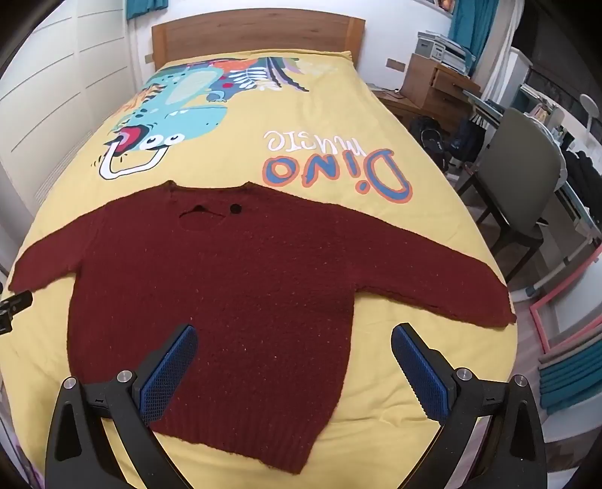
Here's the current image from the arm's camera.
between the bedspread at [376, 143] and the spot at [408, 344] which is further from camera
bedspread at [376, 143]

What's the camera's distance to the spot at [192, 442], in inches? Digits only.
7.9

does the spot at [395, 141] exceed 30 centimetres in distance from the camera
yes

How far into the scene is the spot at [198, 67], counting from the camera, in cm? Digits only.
96.2

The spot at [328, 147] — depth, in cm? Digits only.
56.6

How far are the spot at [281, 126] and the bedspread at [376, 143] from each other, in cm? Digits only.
29.1

